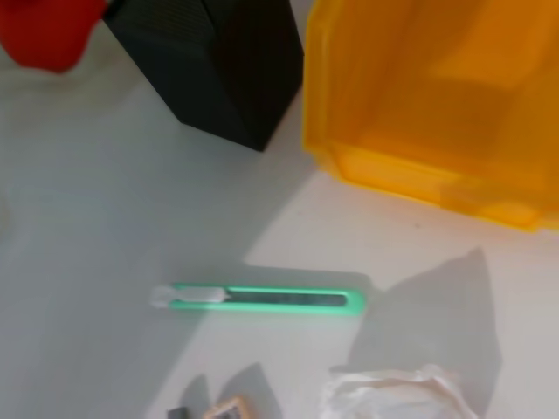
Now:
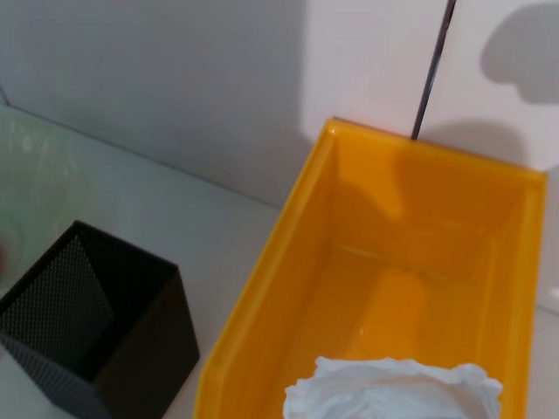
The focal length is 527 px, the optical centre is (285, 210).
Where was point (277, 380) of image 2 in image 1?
[383, 83]
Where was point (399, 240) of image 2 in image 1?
out of view
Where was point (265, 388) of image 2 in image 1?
[371, 86]
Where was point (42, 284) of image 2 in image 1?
out of view
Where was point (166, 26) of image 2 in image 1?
out of view
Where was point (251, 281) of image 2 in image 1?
out of view
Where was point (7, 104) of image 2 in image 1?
out of view
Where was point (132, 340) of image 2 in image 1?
[232, 16]
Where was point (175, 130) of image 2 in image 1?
out of view
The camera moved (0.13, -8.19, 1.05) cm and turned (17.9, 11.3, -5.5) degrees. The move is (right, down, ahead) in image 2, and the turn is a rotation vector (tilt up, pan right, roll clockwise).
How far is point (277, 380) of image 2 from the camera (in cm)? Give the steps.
Match in image 1: (383, 83)
Lens distortion: small
Without the rotation = (383, 83) rotated by (-17.9, -11.3, 5.5) degrees = (280, 256)
Shift in y = 256 - 380 = -124 px
Pixels from centre = 256 - 210 = 46 px
Depth = (focal length × move down - pixels from centre × move ahead) / shift = (527 × (-8.19) - 46 × 1.05) / (-124) = (-4316.13 - 48.3) / (-124) = -4364.43 / (-124) = 35.2 cm
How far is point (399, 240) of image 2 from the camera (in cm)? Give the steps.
Match in image 1: out of view, so can't triangulate
Depth ≈ 39.9 cm
